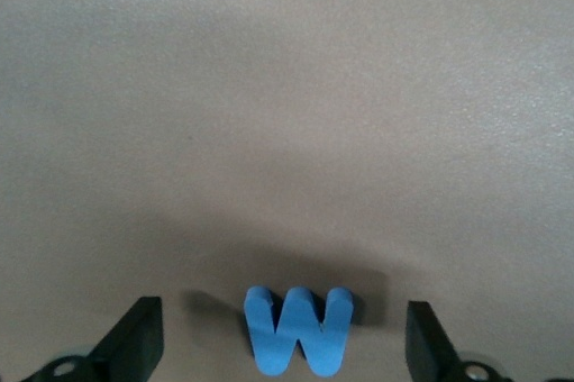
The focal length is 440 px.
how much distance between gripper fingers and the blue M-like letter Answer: about 17mm
